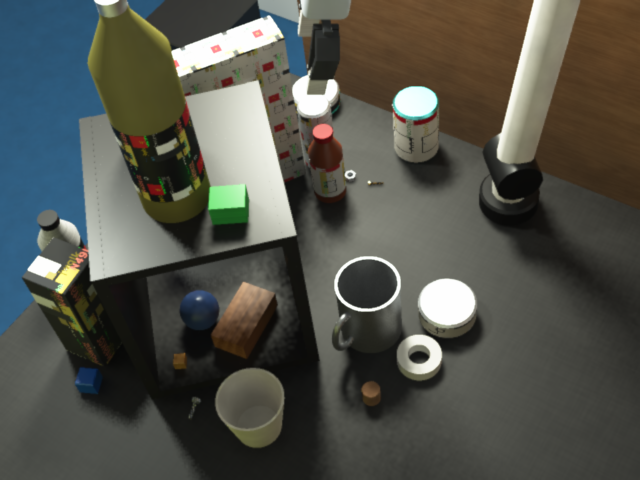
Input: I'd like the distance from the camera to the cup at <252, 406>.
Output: about 1.31 m
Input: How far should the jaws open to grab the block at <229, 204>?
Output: about 0.05 m
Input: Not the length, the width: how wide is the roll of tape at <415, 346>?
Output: about 0.06 m
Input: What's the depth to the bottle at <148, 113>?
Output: about 0.99 m
